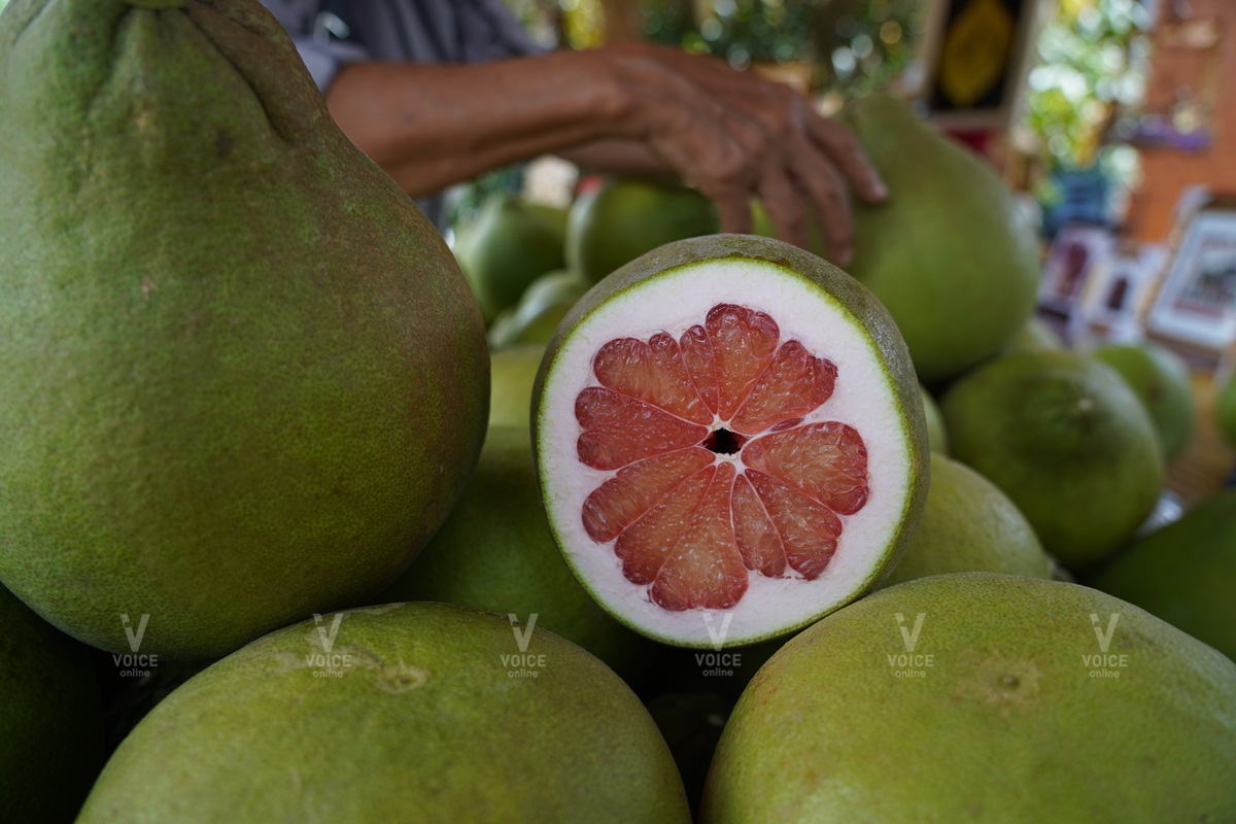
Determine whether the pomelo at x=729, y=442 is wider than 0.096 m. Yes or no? yes
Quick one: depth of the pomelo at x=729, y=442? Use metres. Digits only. 0.402
